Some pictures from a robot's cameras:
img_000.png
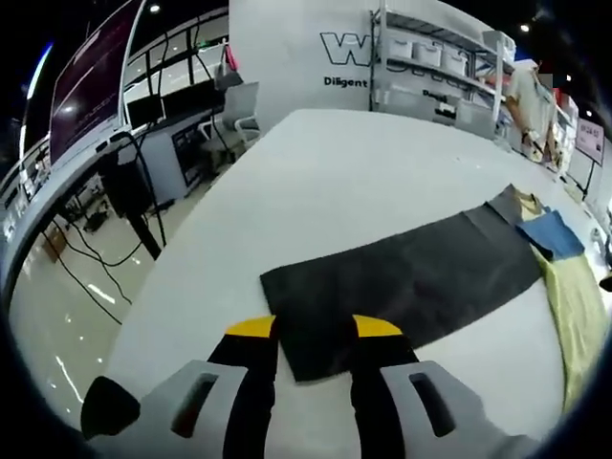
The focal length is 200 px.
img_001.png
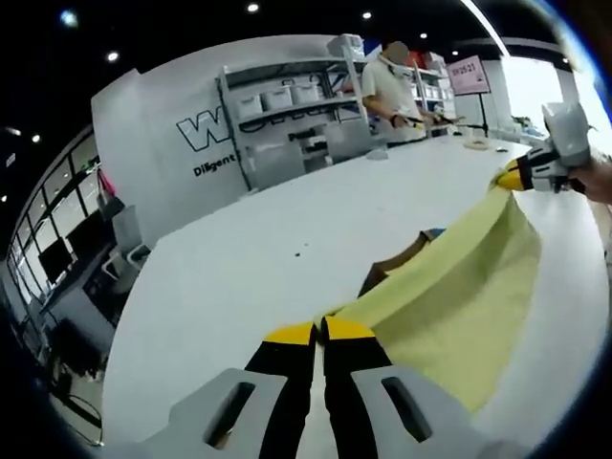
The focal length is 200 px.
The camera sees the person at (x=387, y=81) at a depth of 106.2 cm.
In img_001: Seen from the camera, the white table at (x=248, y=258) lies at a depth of 41.1 cm.
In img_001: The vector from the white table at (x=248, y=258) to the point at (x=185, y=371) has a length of 26.5 cm.
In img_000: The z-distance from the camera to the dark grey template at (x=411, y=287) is 14.2 cm.
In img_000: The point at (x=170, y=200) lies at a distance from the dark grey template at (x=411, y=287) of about 219.7 cm.
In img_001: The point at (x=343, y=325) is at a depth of 9.7 cm.
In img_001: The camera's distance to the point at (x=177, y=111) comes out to 174.8 cm.
